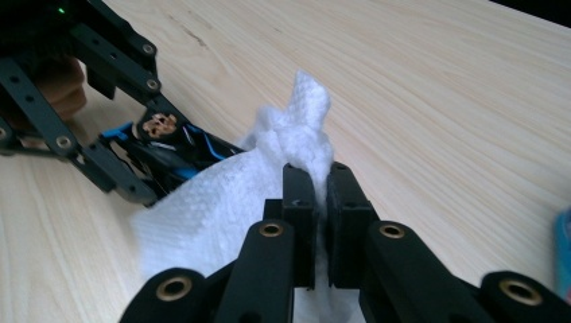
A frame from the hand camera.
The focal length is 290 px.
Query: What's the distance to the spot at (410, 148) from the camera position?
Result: Approximately 221 mm
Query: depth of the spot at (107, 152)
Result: Approximately 141 mm
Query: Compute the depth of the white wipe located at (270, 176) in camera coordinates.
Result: Approximately 111 mm
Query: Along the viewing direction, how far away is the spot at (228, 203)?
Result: Approximately 121 mm
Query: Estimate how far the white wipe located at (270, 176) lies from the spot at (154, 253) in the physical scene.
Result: Approximately 97 mm
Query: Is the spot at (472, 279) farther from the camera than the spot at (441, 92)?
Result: Nope
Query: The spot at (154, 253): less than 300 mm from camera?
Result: Yep
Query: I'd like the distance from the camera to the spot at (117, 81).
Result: Approximately 165 mm
